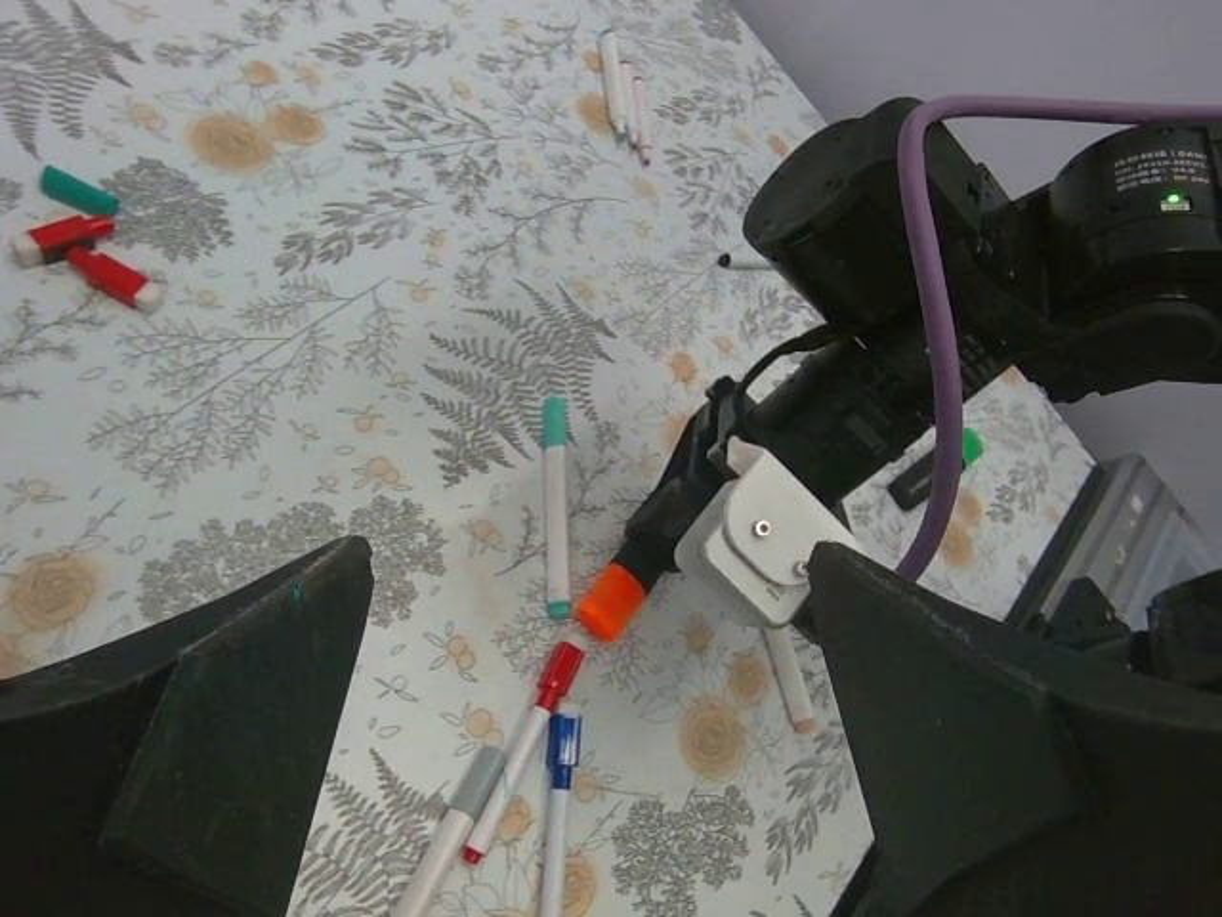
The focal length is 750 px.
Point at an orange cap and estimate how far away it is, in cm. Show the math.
Position in the image: (613, 602)
Edge pixels: (590, 632), (632, 575)
Span in the image = √((632 − 590)² + (632 − 575)²) = 71 px
True span ≈ 3.6 cm
Depth = focal length × true span ÷ span in the image = 750 × 3.6 ÷ 71 = 38.0 cm
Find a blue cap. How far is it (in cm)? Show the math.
Position in the image: (566, 725)
Edge pixels: (562, 787), (565, 713)
Span in the image = √((565 − 562)² + (787 − 713)²) = 74 px
True span ≈ 3.3 cm
Depth = focal length × true span ÷ span in the image = 750 × 3.3 ÷ 74 = 33.4 cm
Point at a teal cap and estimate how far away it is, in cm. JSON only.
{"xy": [554, 409], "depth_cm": 42.1}
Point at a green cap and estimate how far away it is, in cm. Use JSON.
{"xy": [62, 186], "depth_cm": 34.6}
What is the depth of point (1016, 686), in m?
0.077
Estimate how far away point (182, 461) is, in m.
0.331
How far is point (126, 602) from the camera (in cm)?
30.2
